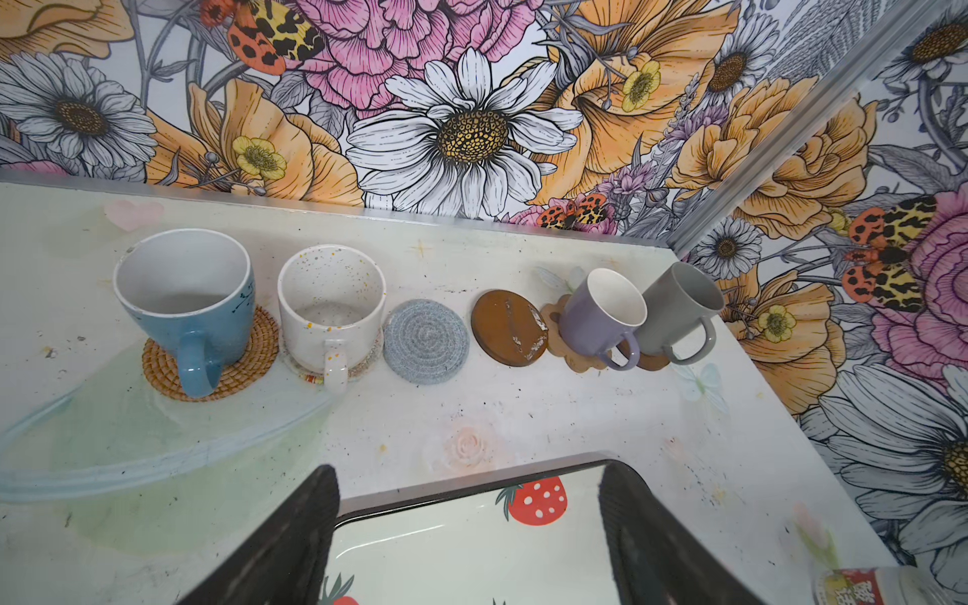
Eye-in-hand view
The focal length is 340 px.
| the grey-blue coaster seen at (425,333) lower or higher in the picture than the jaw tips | higher |
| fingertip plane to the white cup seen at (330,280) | 262 millimeters |
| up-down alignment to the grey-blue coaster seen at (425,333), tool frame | down by 141 millimeters |
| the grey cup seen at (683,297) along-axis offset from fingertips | 323 millimeters |
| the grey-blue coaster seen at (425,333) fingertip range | 328 millimeters |
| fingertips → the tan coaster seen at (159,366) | 352 millimeters |
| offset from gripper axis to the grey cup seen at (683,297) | right by 278 millimeters and down by 114 millimeters |
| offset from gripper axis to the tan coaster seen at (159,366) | left by 278 millimeters and down by 106 millimeters |
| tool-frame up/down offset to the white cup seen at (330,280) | down by 61 millimeters |
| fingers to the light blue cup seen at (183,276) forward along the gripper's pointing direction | 206 millimeters |
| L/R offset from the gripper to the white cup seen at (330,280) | left by 143 millimeters |
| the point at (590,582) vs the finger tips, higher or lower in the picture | lower |
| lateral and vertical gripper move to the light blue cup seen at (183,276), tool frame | left by 243 millimeters and down by 31 millimeters |
